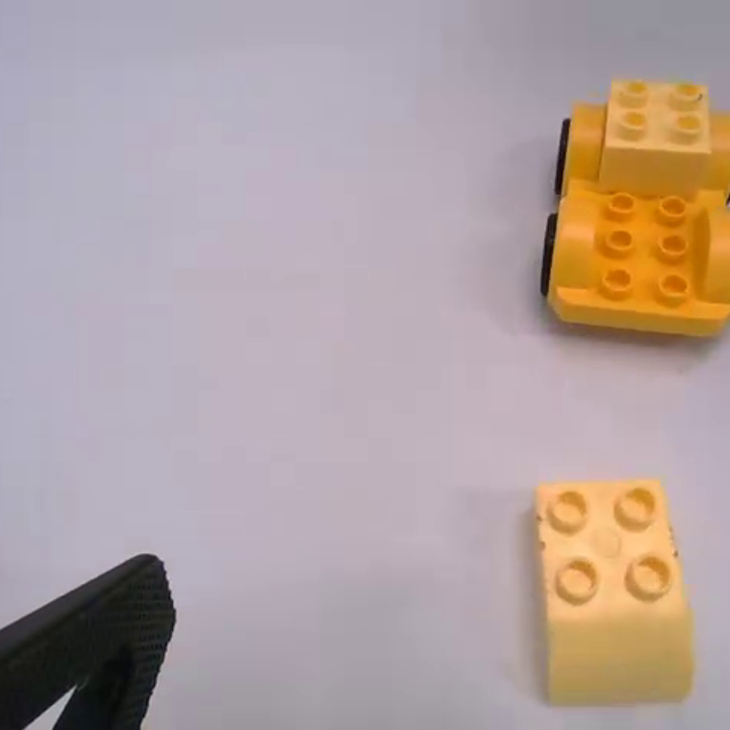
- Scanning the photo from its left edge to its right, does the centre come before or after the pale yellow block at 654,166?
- Before
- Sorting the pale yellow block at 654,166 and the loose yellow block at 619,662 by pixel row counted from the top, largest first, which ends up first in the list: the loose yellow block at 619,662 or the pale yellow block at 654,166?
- The loose yellow block
